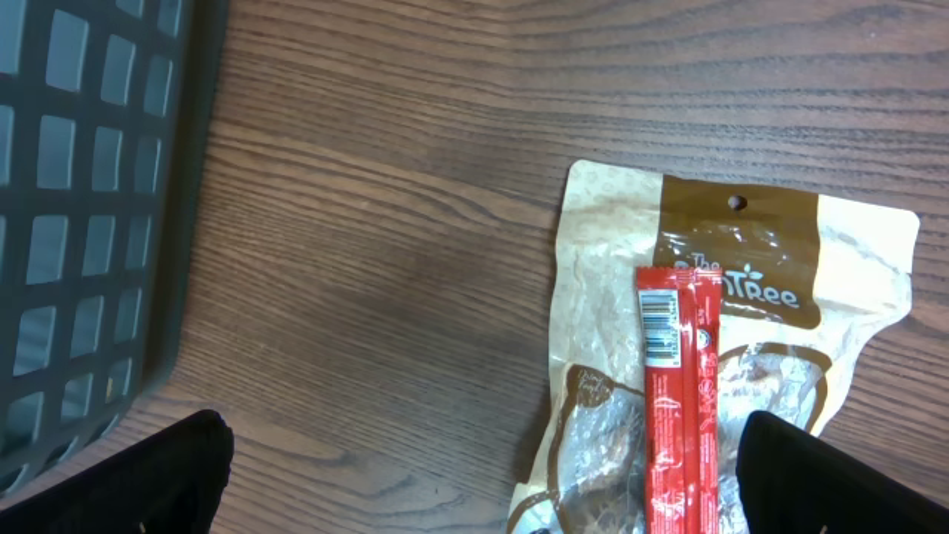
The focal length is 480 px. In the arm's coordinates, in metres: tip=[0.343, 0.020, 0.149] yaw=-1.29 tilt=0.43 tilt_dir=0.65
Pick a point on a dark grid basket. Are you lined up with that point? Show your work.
Dark grid basket: pixel (107, 60)
Going straight down, the gripper lands at: (524, 316)
Offset right in the picture ≈ -0.157 m
Offset up in the picture ≈ 0.108 m
Picture right, in the arm's axes = (cos(yaw), sin(yaw)) = (cos(-1.29), sin(-1.29)) = (0.277, -0.961)
Picture up, in the arm's axes = (-sin(yaw), cos(yaw)) = (0.961, 0.277)
Move = offset right × picture right + offset up × picture up = -0.157 × (0.277, -0.961) + 0.108 × (0.961, 0.277) = (0.060, 0.181) m
New position = tip + move = (0.343, 0.020) + (0.060, 0.181) = (0.403, 0.201) m
Distance to move = √(0.060² + 0.181²) = 0.191 m
Lined up (within 0.02 m)? 0.191 ≥ 0.02, so no
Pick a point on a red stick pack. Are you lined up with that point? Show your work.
Red stick pack: pixel (679, 291)
Going straight down, the gripper lands at: (524, 316)
Offset right in the picture ≈ 0.068 m
Offset up in the picture ≈ 0.018 m
Picture right, in the arm's axes = (cos(yaw), sin(yaw)) = (cos(-1.29), sin(-1.29)) = (0.277, -0.961)
Picture up, in the arm's axes = (-sin(yaw), cos(yaw)) = (0.961, 0.277)
Move = offset right × picture right + offset up × picture up = 0.068 × (0.277, -0.961) + 0.018 × (0.961, 0.277) = (0.036, -0.060) m
New position = tip + move = (0.343, 0.020) + (0.036, -0.060) = (0.379, -0.040) m
Distance to move = √(0.036² + (-0.060)²) = 0.070 m
Lined up (within 0.02 m)? 0.070 ≥ 0.02, so no
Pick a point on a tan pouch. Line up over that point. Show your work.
Tan pouch: pixel (811, 251)
Going straight down, the gripper lands at: (524, 316)
Offset right in the picture ≈ 0.128 m
Offset up in the picture ≈ 0.035 m
Picture right, in the arm's axes = (cos(yaw), sin(yaw)) = (cos(-1.29), sin(-1.29)) = (0.277, -0.961)
Picture up, in the arm's axes = (-sin(yaw), cos(yaw)) = (0.961, 0.277)
Move = offset right × picture right + offset up × picture up = 0.128 × (0.277, -0.961) + 0.035 × (0.961, 0.277) = (0.069, -0.113) m
New position = tip + move = (0.343, 0.020) + (0.069, -0.113) = (0.412, -0.093) m
Distance to move = √(0.069² + (-0.113)²) = 0.132 m
Lined up to begin with (within 0.02 m)? 0.132 ≥ 0.02, so no
